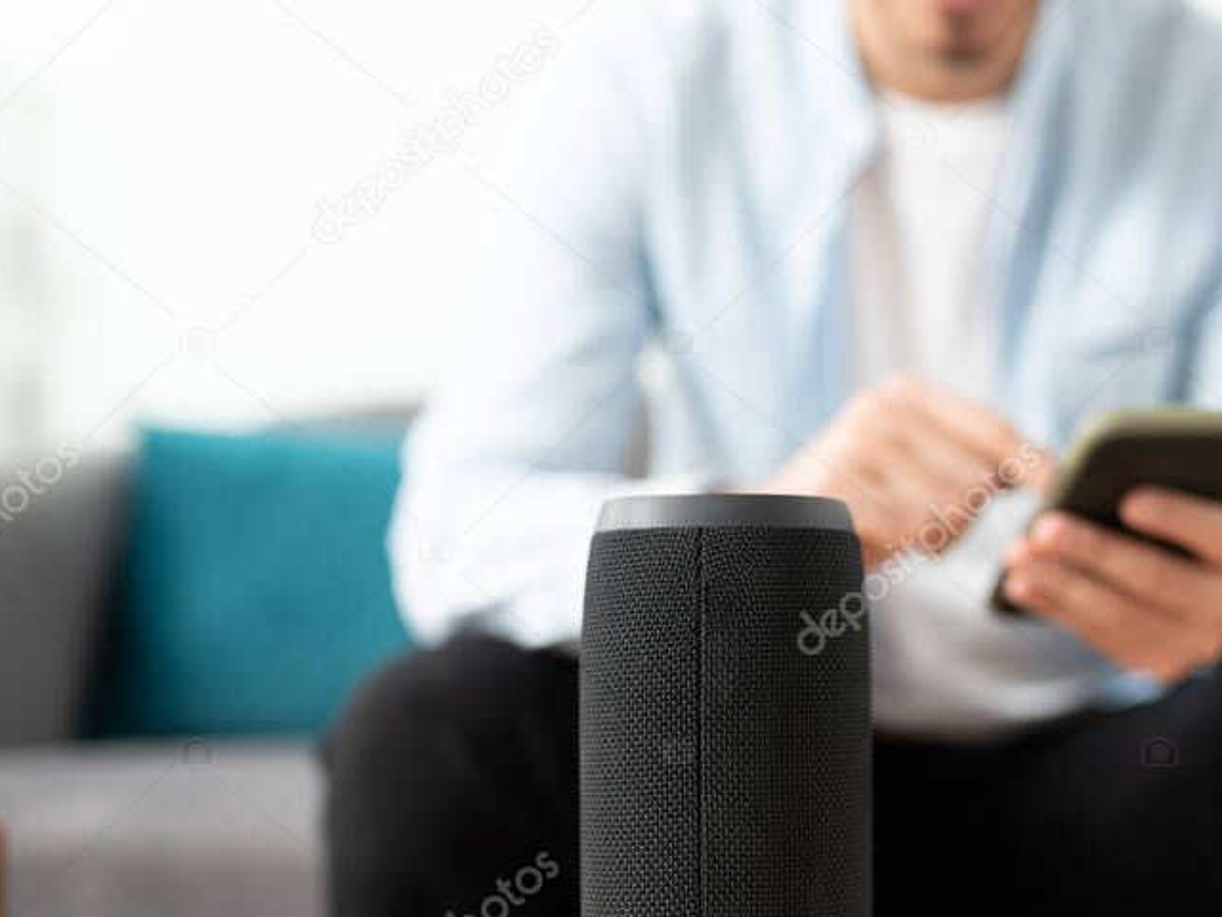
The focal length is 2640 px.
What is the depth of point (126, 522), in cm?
205.2
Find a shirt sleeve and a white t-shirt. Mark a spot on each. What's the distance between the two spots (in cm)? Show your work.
Shirt sleeve: at (537, 379), depth ≈ 147.7 cm
White t-shirt: at (955, 356), depth ≈ 155.6 cm
Gap in the image plane ≈ 23.9 cm
Depth gap = 155.6 - 147.7 = 7.9 cm
Total distance = sqrt(gap in the image plane^2 + depth gap^2) = sqrt(23.9^2 + 7.9^2) = 25.2 cm
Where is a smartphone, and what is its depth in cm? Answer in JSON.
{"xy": [1152, 463], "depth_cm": 114.1}
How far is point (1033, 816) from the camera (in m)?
1.406
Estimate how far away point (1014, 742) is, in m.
1.460
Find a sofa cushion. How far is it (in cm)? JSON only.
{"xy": [249, 583], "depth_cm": 203.3}
